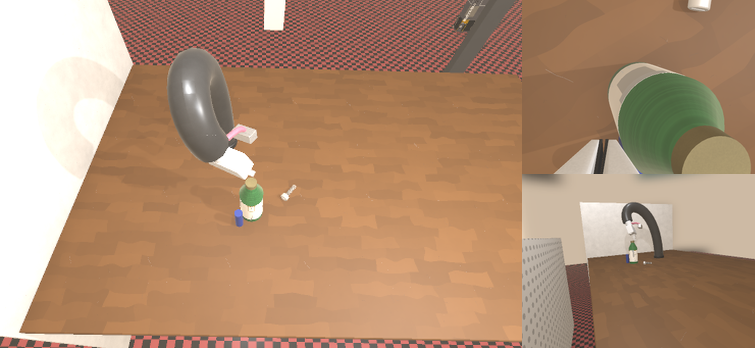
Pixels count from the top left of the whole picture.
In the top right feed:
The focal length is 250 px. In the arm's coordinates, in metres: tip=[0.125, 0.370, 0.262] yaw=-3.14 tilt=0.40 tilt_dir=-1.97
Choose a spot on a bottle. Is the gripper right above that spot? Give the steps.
Bottle: pixel (668, 123)
Going straight down, the gripper lands at: (595, 81)
Offset right in the picture ≈ 0.033 m
Offset up in the picture ≈ 0.000 m
Picture right, in the arm's axes = (cos(yaw), sin(yaw)) = (cos(-3.14), sin(-3.14)) = (-1.000, -0.002)
Picture up, in the arm's axes = (-sin(yaw), cos(yaw)) = (0.002, -1.000)
Move = offset right · picture right + offset up · picture up = 0.033 · (-1.000, -0.002) + 0.000 · (0.002, -1.000) = (-0.033, 0.000) m
Target = tip + move = (0.125, 0.370) + (-0.033, 0.000) = (0.092, 0.370) m
Length of the move = √((-0.033)² + 0.000²) = 0.033 m
Lined up (within 0.02 m)? 0.033 ≥ 0.02, so no
